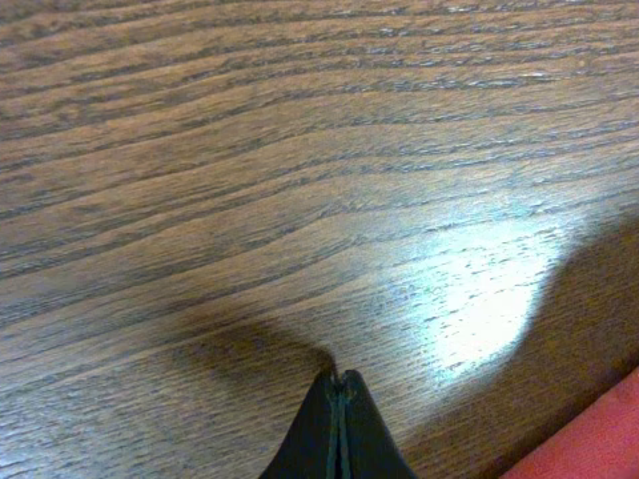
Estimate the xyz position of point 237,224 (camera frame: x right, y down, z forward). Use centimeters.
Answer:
(-1.6, -0.3, 8.4)

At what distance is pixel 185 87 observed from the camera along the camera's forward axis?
0.077 metres

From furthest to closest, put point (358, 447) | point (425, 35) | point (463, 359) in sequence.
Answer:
point (463, 359)
point (425, 35)
point (358, 447)

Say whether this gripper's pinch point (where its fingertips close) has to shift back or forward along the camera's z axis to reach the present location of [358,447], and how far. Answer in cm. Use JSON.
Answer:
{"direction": "back", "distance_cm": 3.3}

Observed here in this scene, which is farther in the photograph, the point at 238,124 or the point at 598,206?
the point at 598,206

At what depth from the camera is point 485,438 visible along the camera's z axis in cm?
11.3

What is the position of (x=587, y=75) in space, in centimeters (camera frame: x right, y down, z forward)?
(6.3, -3.8, 9.7)

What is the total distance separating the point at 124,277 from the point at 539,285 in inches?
3.76

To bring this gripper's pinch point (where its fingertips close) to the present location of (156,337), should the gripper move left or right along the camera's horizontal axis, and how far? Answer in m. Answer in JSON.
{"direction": "left", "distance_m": 0.036}

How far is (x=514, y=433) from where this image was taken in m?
0.116

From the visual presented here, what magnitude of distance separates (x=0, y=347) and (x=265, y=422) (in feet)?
0.170

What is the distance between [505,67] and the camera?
0.091m

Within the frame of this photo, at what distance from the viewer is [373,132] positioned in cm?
8.7

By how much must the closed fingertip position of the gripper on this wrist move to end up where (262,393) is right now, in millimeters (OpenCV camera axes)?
(-17, -1, -1)

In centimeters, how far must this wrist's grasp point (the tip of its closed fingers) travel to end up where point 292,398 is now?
1.0

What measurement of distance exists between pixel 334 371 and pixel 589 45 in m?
0.093

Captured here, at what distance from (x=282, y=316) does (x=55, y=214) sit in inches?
1.78

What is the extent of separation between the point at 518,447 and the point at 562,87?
0.096m

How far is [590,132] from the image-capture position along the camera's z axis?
0.330 ft

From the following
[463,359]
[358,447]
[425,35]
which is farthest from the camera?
[463,359]

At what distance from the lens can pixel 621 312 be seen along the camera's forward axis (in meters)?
0.116

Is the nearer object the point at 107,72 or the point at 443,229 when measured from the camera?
the point at 107,72

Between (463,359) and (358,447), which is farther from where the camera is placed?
(463,359)

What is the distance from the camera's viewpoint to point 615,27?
96mm

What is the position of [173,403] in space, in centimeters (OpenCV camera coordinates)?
(-2.9, 3.3, 8.9)

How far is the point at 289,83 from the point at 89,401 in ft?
0.235

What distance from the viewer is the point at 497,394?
111 millimetres
